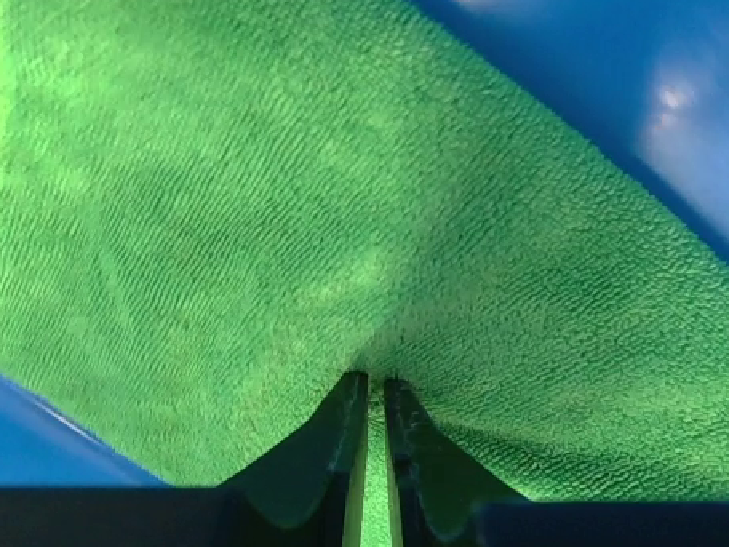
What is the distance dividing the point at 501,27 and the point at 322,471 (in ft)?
0.254

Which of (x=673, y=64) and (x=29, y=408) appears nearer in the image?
(x=673, y=64)

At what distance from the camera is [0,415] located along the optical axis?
20.1 cm

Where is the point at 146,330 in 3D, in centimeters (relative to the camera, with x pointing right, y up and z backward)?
(-5.4, -1.4, -15.4)

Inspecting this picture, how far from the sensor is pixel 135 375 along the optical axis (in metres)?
0.163

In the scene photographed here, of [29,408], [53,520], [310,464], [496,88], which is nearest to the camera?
[53,520]

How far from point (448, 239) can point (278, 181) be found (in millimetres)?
36

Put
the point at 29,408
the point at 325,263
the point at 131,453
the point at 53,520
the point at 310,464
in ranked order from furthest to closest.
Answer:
the point at 29,408
the point at 131,453
the point at 325,263
the point at 310,464
the point at 53,520

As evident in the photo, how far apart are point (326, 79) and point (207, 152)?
3.0cm

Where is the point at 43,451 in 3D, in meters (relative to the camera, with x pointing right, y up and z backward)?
(-0.105, -0.059, -0.203)

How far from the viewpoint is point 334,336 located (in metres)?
0.143

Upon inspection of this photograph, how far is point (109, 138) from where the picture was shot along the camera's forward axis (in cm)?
13.2

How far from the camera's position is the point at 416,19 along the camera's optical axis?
0.109 m

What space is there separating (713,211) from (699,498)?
6.9 cm

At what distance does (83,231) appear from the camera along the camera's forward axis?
0.144m

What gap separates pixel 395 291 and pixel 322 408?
3.0 centimetres

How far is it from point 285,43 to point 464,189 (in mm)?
42

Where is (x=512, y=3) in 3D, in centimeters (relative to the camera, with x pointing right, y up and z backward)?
(2.4, 4.4, -10.4)

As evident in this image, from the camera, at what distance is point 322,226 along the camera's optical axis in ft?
0.428

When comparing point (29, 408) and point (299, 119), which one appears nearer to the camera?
point (299, 119)

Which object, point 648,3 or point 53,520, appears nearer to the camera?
point 53,520

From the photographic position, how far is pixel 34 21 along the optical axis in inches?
4.87

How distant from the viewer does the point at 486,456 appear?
0.476ft
